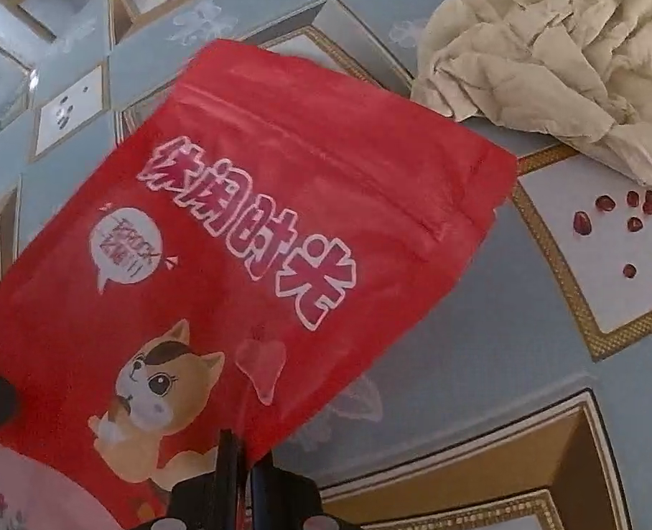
> The point at column 52, row 149 closer than 39 cm to the lens?
Yep.
> What is the direct line distance between the point at column 107, row 163 and the point at column 337, row 45?
11.1 cm.
> If I'm looking through this camera, how far away is the point at column 488, row 122?
14.5 cm.
> Of the two, the point at column 107, row 163 and the point at column 296, row 238, which one is farther back?
The point at column 107, row 163.
> Which is closest to the camera between the point at column 337, row 45 and the point at column 146, row 161?
The point at column 146, row 161.
